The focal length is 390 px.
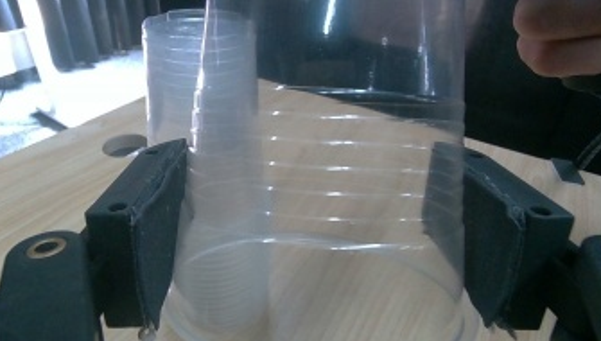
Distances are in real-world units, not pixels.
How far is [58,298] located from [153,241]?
2.3cm

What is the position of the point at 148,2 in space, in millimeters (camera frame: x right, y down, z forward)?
(-927, -1020, 2267)

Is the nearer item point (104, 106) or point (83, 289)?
point (83, 289)

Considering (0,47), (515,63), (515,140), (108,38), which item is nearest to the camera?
(515,63)

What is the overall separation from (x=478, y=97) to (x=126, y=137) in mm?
1058

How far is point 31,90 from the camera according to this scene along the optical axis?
1.816 metres

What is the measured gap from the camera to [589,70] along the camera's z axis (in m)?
0.193

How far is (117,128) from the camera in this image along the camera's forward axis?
0.450 m

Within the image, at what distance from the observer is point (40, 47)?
1440 millimetres

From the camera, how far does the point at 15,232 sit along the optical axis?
30.4cm

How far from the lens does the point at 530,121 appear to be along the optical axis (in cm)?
112.6

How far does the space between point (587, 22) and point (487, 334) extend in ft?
0.634

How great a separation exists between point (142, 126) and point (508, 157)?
0.431 meters

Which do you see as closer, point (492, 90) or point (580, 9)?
point (580, 9)

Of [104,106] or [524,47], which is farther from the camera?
[104,106]

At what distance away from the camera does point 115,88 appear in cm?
190.4

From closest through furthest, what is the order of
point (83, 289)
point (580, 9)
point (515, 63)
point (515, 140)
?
1. point (83, 289)
2. point (580, 9)
3. point (515, 63)
4. point (515, 140)

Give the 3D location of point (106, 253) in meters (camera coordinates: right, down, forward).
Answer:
(-0.037, 0.016, 0.073)

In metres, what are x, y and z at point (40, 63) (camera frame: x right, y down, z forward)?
(-1.042, -0.427, 1.468)

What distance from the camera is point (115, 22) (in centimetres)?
214.8

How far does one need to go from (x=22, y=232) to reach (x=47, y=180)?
0.072 metres

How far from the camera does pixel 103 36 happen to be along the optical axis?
2117mm
